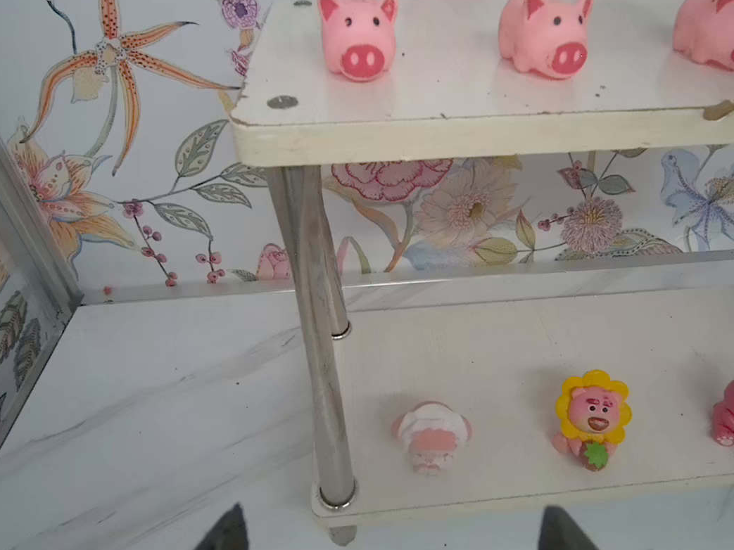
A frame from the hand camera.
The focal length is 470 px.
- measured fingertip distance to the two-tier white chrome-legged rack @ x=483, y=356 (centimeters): 37.3
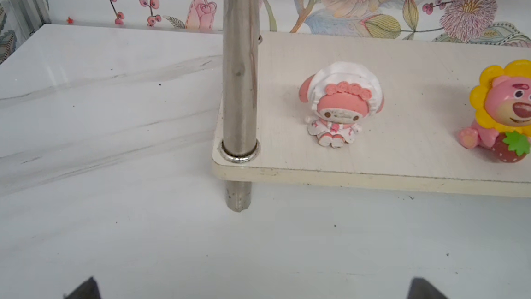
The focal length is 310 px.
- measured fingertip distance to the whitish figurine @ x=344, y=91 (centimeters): 14.5
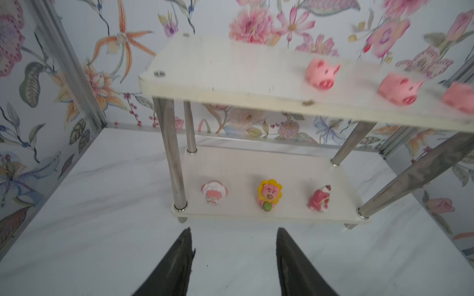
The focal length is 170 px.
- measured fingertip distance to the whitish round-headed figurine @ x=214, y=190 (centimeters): 26.4
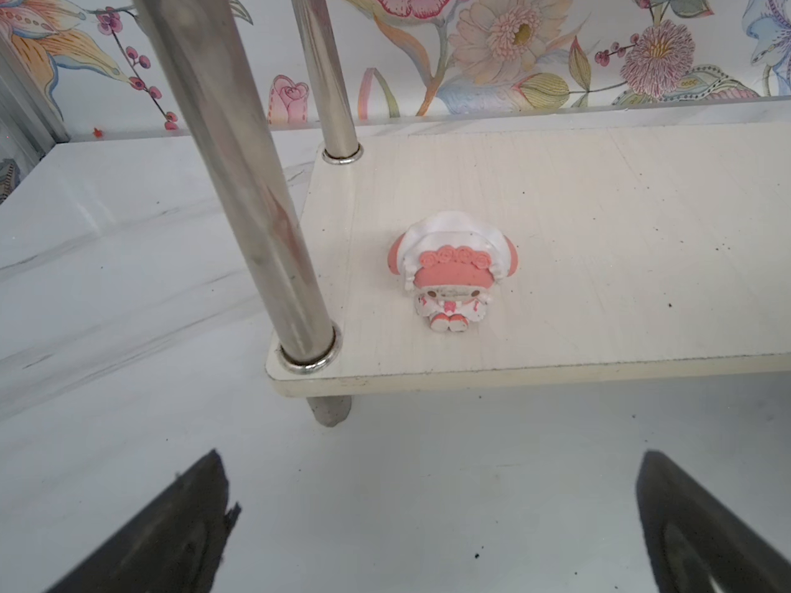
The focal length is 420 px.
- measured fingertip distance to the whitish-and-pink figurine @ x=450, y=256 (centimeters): 9.6
